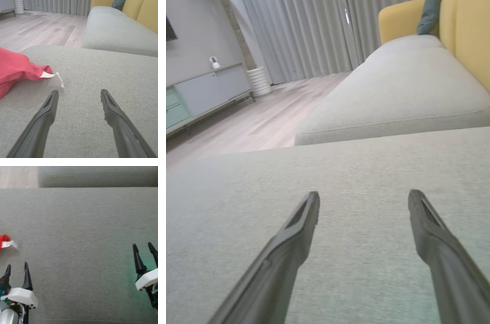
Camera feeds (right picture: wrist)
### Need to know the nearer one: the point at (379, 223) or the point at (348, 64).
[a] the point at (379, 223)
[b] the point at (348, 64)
[a]

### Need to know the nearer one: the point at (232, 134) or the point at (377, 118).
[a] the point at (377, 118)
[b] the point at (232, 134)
[a]

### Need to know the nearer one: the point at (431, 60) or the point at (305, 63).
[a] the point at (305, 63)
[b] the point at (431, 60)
[b]

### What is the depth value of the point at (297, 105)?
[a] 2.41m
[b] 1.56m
[a]

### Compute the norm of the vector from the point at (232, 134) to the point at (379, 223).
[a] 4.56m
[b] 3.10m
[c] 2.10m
[c]

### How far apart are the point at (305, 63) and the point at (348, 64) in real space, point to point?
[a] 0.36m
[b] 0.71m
[b]

